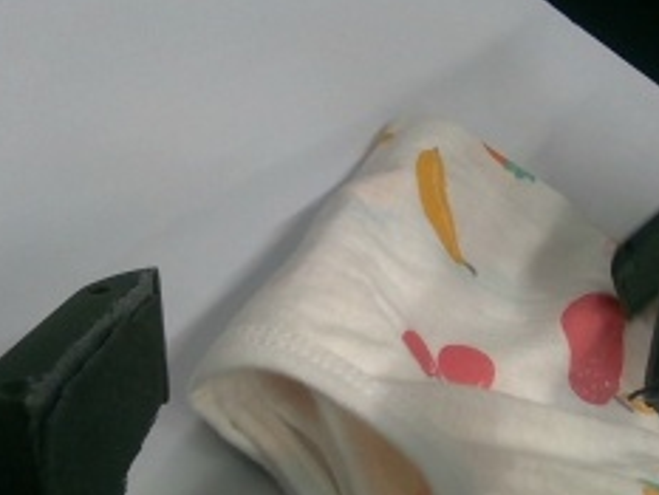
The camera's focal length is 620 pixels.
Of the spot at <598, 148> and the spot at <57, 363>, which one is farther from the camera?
spot at <598, 148>
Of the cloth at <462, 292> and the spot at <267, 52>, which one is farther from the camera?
spot at <267, 52>
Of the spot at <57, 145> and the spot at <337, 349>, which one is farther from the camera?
spot at <57, 145>
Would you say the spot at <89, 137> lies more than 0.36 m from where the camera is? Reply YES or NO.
NO
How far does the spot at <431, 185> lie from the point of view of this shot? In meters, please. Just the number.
0.19
